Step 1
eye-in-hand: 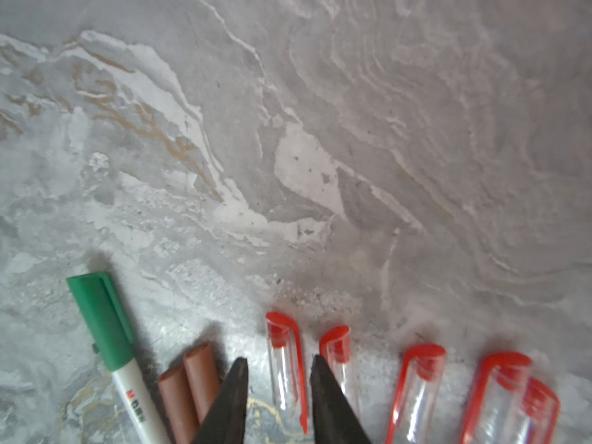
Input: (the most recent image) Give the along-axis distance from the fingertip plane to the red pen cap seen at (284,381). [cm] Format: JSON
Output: {"answer_cm": 0.9}
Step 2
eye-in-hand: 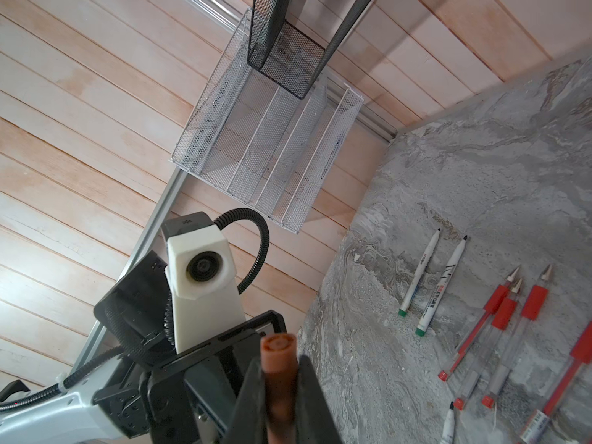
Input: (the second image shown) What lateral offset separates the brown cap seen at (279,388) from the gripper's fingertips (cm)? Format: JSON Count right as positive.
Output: {"right_cm": 0.1}
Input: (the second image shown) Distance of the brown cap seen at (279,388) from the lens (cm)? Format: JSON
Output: {"answer_cm": 7.6}
